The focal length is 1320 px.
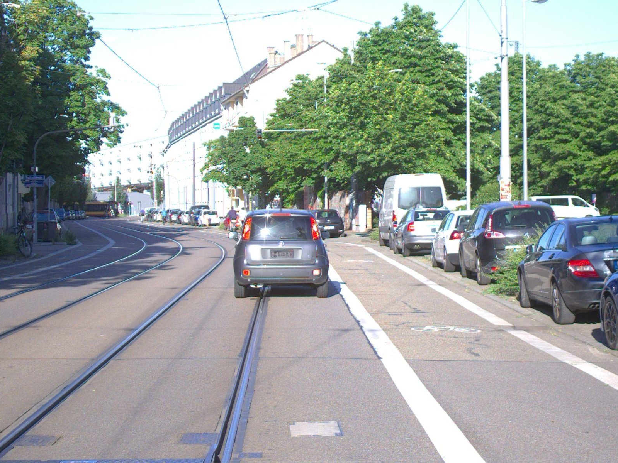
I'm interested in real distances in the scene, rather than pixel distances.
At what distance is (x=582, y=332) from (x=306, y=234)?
18.6 feet

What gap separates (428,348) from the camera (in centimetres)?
1517

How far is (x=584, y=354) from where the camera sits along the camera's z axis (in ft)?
48.9

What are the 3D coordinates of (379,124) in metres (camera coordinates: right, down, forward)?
(2.89, -4.32, 53.84)

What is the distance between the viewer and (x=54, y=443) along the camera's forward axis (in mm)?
8923

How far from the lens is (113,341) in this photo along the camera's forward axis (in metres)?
15.6

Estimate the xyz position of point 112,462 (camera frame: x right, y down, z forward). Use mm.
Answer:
(-1204, 1403, 8094)

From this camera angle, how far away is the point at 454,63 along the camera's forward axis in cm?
6701

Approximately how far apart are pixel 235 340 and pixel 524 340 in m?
3.61

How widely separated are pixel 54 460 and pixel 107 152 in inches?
2762

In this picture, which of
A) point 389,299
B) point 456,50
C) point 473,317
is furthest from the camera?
point 456,50

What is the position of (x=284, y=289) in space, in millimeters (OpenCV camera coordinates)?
(-406, 967, 22209)

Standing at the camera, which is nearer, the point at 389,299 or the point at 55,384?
the point at 55,384

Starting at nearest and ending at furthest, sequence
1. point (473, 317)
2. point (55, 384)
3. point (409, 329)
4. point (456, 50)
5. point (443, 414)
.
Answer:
1. point (443, 414)
2. point (55, 384)
3. point (409, 329)
4. point (473, 317)
5. point (456, 50)

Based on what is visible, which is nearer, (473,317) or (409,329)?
(409,329)

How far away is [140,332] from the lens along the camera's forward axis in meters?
16.8

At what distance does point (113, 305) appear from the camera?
21.2 meters

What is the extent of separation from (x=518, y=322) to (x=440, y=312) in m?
1.85

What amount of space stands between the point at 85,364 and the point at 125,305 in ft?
26.4

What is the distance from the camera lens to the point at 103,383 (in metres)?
12.0

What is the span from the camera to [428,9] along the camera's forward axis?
68943 millimetres

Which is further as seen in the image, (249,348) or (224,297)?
(224,297)

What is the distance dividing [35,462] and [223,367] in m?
4.75
